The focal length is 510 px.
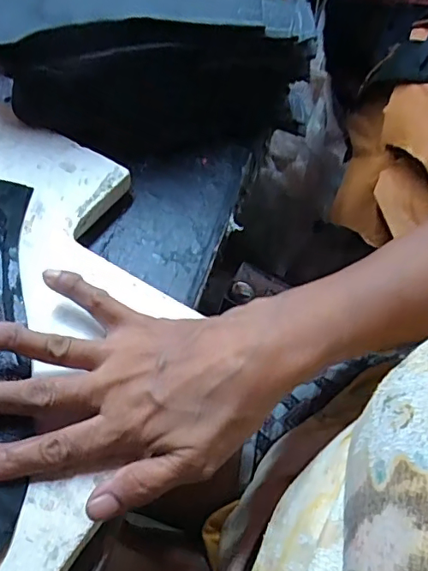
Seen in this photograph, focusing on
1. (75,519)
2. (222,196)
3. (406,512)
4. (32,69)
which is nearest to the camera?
(406,512)

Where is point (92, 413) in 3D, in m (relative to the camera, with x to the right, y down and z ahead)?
(-0.064, 0.068, 0.255)

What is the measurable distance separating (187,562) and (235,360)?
0.180 metres

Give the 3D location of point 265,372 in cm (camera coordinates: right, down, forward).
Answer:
(2.5, 4.5, 25.5)

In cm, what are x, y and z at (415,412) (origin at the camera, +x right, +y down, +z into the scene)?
(7.1, 4.7, 18.5)

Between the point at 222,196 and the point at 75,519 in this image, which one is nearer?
the point at 75,519

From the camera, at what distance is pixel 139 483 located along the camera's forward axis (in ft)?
0.765

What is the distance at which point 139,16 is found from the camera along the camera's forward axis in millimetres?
367

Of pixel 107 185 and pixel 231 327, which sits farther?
pixel 107 185

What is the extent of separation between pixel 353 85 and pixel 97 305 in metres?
1.386

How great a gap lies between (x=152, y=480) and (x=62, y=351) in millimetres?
84

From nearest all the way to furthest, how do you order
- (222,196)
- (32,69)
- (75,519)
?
(75,519)
(32,69)
(222,196)

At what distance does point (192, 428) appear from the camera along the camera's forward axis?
244 mm

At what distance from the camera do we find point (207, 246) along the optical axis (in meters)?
0.389

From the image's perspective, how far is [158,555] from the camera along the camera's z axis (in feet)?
1.108

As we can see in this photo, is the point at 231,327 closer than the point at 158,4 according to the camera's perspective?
Yes

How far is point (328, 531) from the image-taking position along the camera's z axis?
0.224 metres

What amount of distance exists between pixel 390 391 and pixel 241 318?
89 mm

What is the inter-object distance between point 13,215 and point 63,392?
0.151m

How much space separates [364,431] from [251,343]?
7.5 centimetres

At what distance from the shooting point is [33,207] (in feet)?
1.173

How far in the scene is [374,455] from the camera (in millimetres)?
190

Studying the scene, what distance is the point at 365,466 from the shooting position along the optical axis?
19.4 cm
